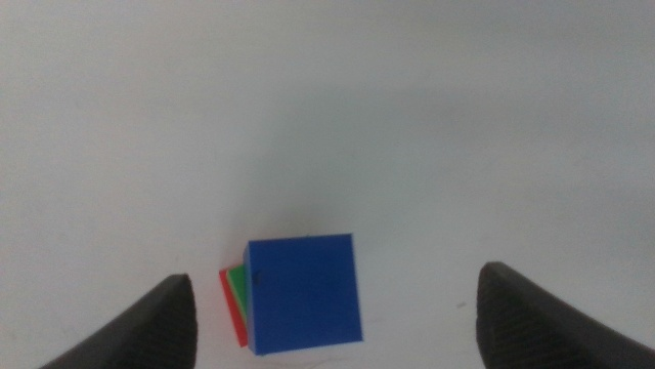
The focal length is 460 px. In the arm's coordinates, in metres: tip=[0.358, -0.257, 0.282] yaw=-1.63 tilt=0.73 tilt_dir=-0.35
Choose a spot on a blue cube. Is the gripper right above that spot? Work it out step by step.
Blue cube: at (305, 292)
Spot straight below the gripper: (289, 316)
Gap right in the picture ≈ 0.007 m
Gap up in the picture ≈ 0.010 m
Picture right, in the arm's axes = (cos(yaw), sin(yaw)) = (cos(-1.63), sin(-1.63)) = (-0.059, -0.998)
Picture up, in the arm's axes = (-sin(yaw), cos(yaw)) = (0.998, -0.059)
Move = gap right × picture right + gap up × picture up = 0.007 × (-0.059, -0.998) + 0.010 × (0.998, -0.059) = (0.010, -0.008) m
Target = tip + move = (0.358, -0.257) + (0.010, -0.008) = (0.368, -0.265) m
Length of the move = √(0.010² + (-0.008)²) = 0.013 m
Lined up (within 0.02 m)? 0.013 < 0.02, so yes
